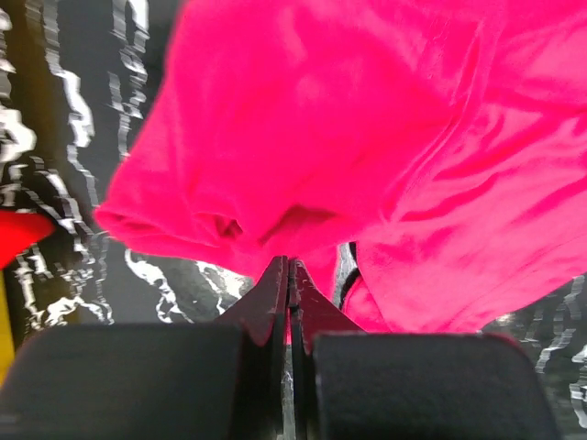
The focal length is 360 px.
Relative to the end effector, the cloth at column 413, row 130 falls on the right.
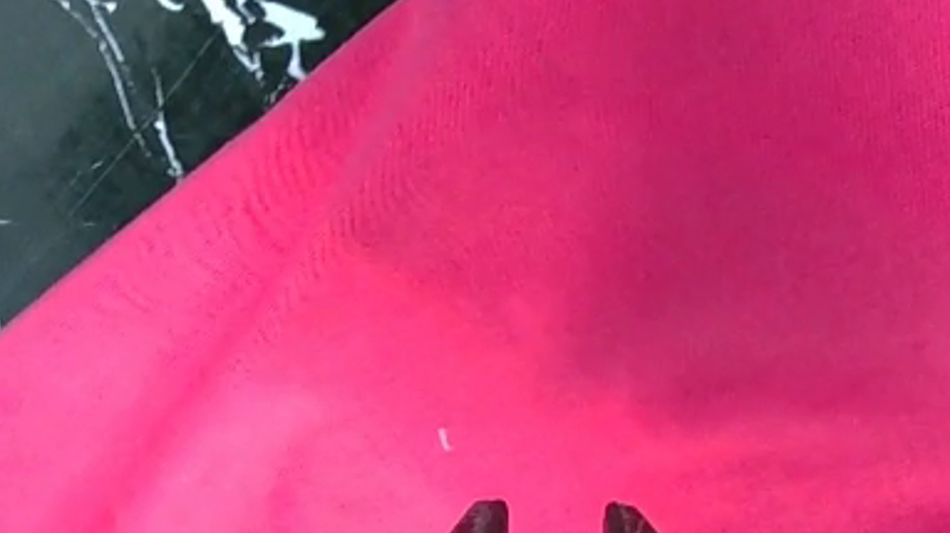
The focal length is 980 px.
Relative to the end effector, the magenta cloth at column 847, row 192 falls on the right.
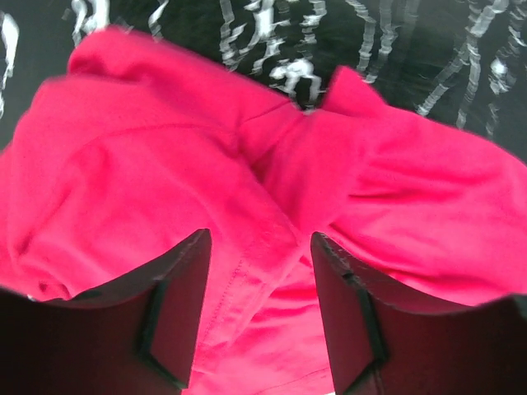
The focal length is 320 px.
Relative to the end effector, the cloth at column 137, row 150 falls on the left.
